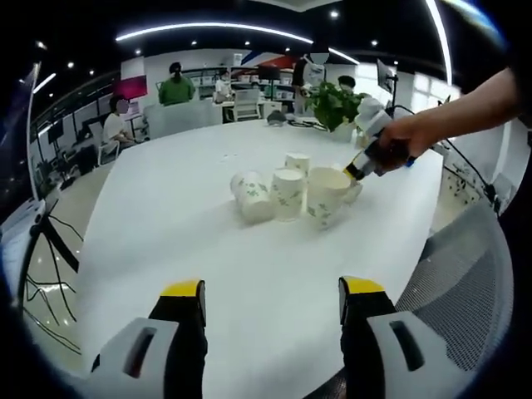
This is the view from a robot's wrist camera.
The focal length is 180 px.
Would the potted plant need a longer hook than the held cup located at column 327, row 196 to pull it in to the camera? yes
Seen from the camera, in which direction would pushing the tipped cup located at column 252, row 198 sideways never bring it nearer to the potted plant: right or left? left
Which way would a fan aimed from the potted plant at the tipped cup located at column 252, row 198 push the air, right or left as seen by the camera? left
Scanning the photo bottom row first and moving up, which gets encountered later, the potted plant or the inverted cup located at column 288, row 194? the potted plant
